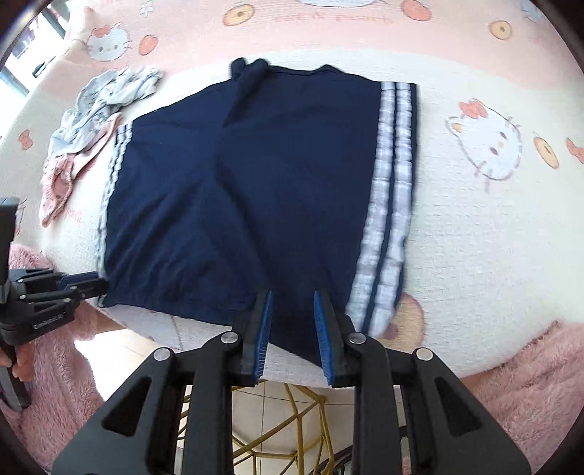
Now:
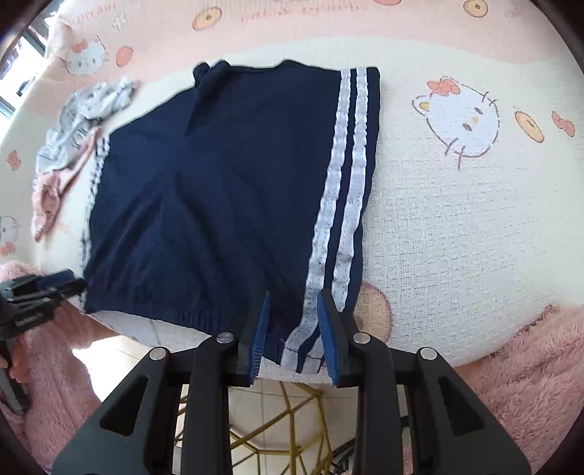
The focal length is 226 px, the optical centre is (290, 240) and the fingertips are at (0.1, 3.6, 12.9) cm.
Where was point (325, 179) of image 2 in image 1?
[370, 187]
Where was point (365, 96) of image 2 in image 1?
[407, 110]
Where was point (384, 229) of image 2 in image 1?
[423, 243]
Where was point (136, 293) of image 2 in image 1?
[166, 290]
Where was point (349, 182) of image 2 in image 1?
[392, 194]
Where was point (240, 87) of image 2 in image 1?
[279, 87]
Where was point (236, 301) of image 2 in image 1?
[279, 300]
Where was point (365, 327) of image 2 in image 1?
[399, 334]
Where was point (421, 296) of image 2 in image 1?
[450, 307]
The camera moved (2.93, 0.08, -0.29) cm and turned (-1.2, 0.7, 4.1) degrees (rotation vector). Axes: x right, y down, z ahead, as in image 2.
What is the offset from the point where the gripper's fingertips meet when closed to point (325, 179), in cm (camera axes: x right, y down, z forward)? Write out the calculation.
In image 1: (370, 187)
Lens distortion: too large to triangulate
Depth: about 16.2 cm
Right of the camera: about 2.6 cm
Down from the camera: about -4.5 cm
From the fingertips = (right, down, depth) - fingertips = (2.6, -4.5, 16.2) - (0.1, 3.6, 12.9) = (2.5, -8.1, 3.3) cm
Between the fingers? no
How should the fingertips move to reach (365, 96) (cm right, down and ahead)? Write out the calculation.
In image 1: (407, 110)
Lens distortion: too large to triangulate
Depth: about 17.4 cm
Right of the camera: about 7.1 cm
Down from the camera: about -13.7 cm
From the fingertips = (right, down, depth) - fingertips = (7.1, -13.7, 17.4) - (0.1, 3.6, 12.9) = (7.0, -17.3, 4.5) cm
Between the fingers? no
